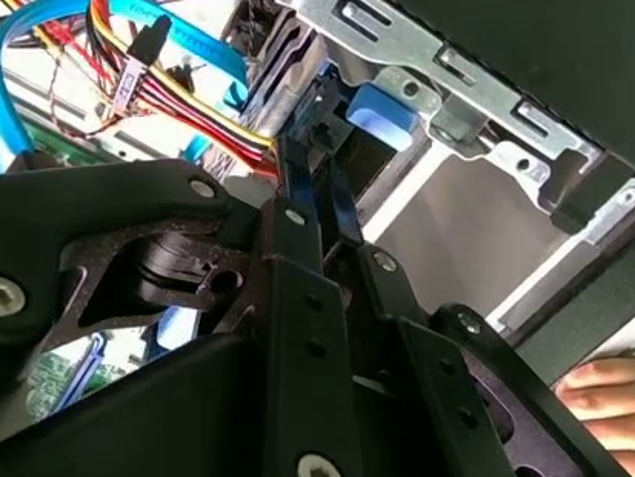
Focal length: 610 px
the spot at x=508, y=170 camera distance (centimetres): 16.0
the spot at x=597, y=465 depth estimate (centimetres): 9.9
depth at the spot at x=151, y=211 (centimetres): 9.7
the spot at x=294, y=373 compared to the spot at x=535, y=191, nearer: spot at x=294, y=373
